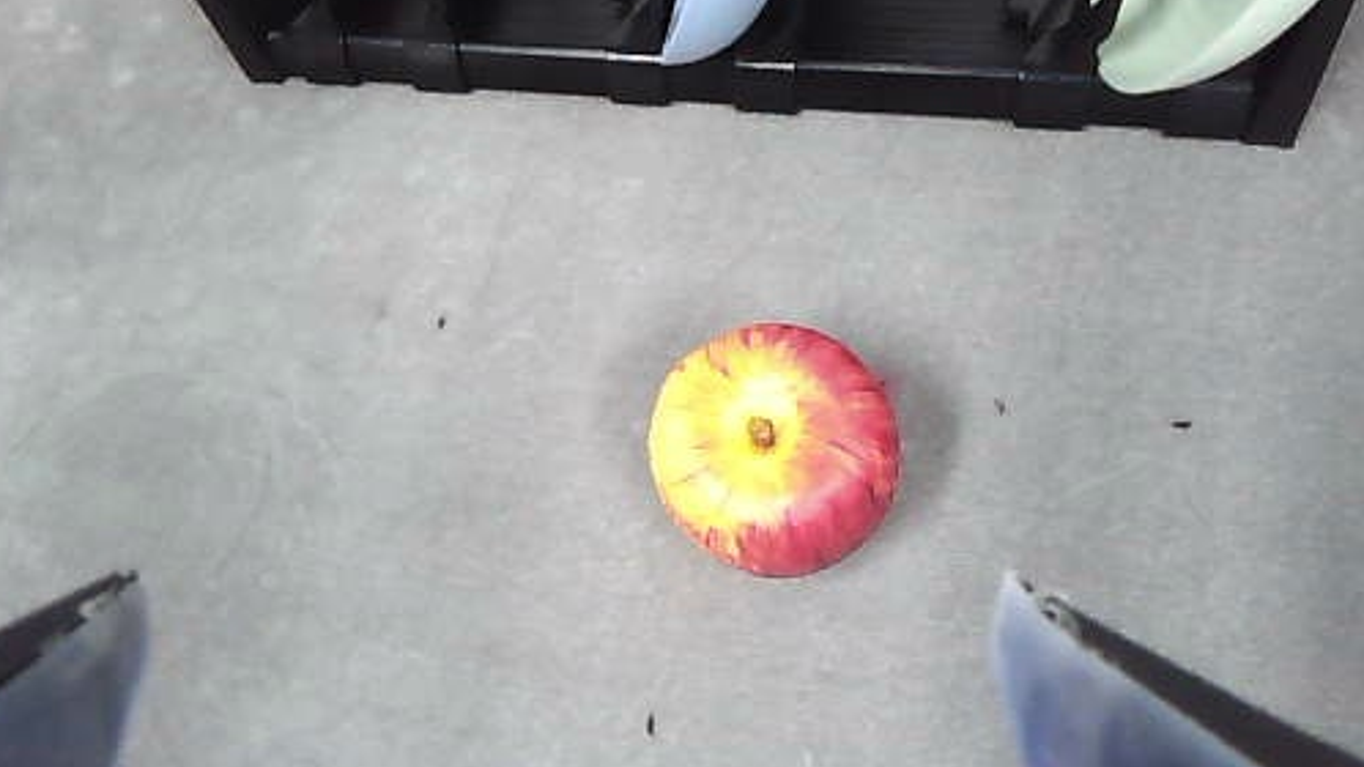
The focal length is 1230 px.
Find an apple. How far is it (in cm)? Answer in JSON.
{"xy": [776, 439], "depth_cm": 34.0}
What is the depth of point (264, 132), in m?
0.510
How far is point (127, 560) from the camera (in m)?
0.429
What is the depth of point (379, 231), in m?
0.475
